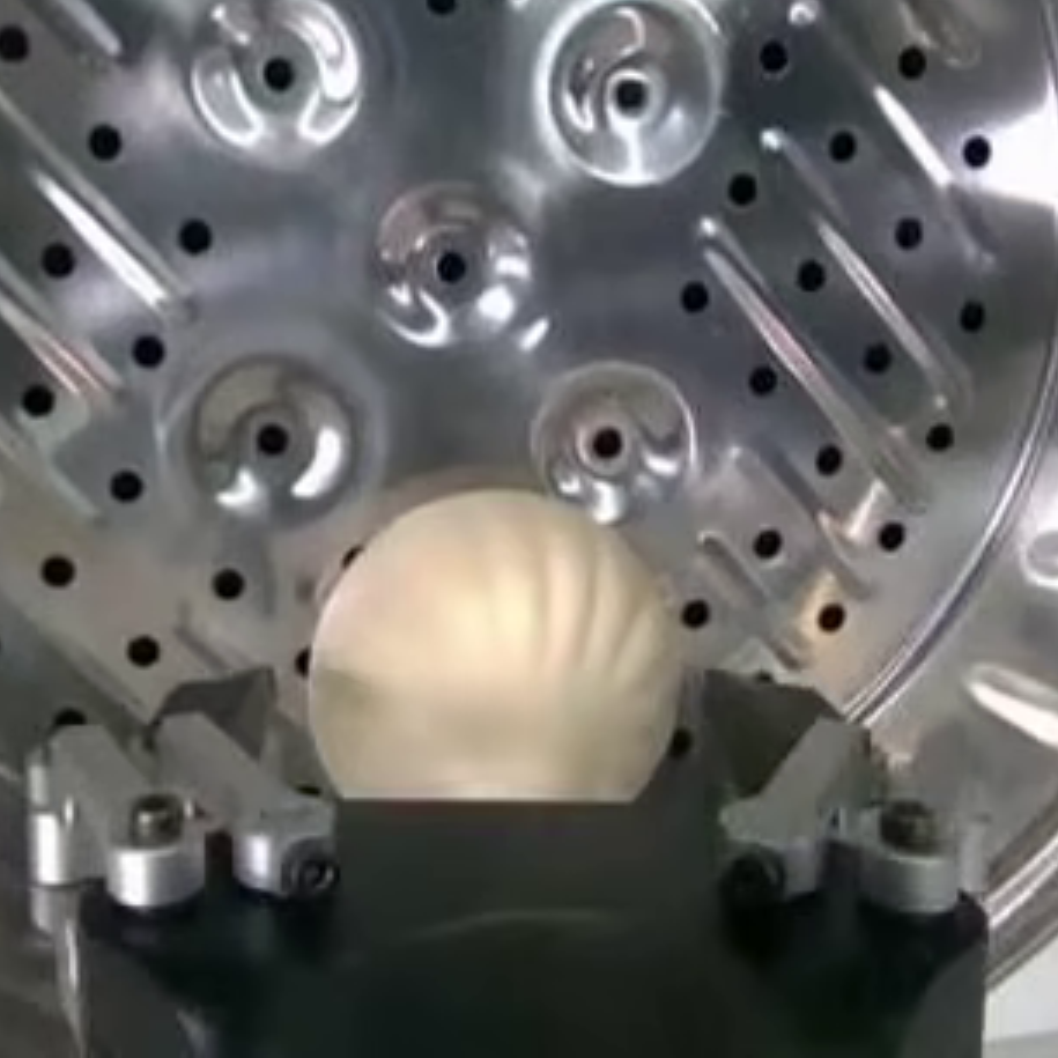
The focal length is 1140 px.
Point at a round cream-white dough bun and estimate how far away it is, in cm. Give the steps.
Location: (490, 646)
Opposite edges: (313, 645), (678, 645)
Apparent size = 678 − 313 = 365 px
Actual size ≈ 7.8 cm
Distance from the camera = focal length × actual size ÷ apparent size = 1140 × 7.8 ÷ 365 = 24.4 cm
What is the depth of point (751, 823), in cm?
15.2
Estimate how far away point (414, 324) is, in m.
0.233
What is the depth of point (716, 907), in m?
0.142
